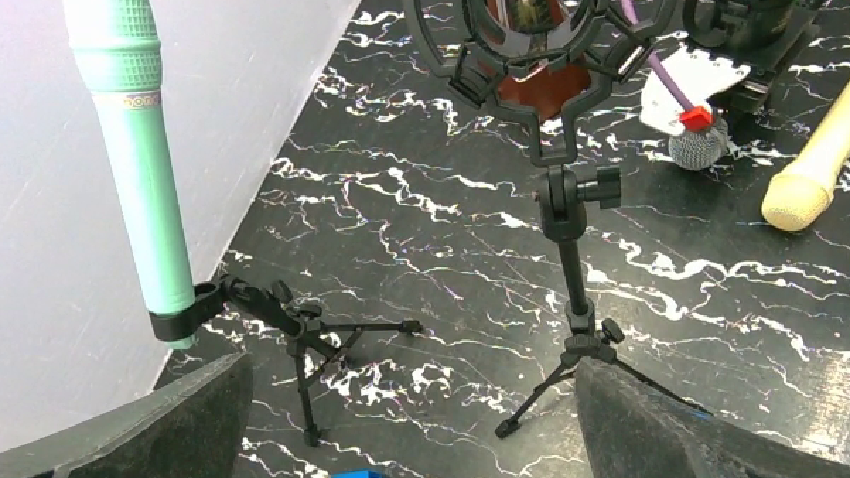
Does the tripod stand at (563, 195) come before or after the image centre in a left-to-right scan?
After.
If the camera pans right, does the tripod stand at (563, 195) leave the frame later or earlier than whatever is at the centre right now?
Later.
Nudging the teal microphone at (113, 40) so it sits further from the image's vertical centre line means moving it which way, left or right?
Left.
